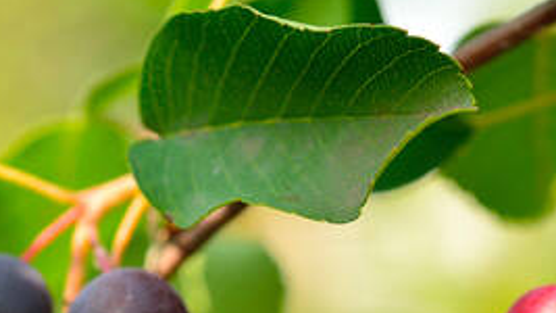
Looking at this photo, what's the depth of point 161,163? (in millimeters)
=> 160 millimetres, roughly.
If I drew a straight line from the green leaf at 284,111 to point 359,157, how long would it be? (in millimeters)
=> Around 9 millimetres, point to point.
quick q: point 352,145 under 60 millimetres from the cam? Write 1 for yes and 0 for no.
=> 0
